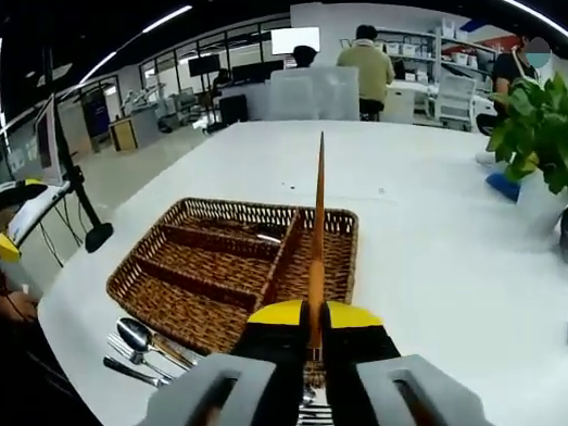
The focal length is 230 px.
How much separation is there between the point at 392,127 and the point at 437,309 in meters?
0.885

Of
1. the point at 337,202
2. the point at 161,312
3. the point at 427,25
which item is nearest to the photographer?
the point at 161,312

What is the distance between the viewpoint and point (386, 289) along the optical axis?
0.286 meters

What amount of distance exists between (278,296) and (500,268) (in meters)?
0.369

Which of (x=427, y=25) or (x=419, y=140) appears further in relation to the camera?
(x=427, y=25)

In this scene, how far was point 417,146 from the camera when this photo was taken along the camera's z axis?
0.704 meters

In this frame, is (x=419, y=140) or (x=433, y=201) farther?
(x=419, y=140)

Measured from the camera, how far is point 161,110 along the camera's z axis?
424.7 cm

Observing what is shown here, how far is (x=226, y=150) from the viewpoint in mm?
833

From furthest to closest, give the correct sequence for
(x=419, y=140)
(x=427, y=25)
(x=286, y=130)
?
(x=427, y=25) → (x=286, y=130) → (x=419, y=140)

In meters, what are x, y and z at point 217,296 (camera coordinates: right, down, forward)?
(-0.093, 0.114, 0.293)

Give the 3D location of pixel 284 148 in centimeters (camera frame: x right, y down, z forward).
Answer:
(-0.2, -22.4, 77.8)

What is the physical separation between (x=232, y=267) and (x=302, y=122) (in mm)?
915

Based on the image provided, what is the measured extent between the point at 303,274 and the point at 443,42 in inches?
195.48

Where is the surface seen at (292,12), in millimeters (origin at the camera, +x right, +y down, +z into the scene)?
(33, -4157, 3447)

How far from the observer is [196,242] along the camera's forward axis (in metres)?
0.385

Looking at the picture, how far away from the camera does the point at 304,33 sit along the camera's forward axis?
2.307 m

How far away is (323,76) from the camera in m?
0.971

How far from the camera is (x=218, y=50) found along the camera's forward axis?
419.9cm

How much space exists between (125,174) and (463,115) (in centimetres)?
463.2

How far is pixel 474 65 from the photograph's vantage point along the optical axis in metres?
2.518

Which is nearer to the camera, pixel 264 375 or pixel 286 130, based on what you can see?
pixel 264 375

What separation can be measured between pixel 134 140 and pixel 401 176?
4.939m
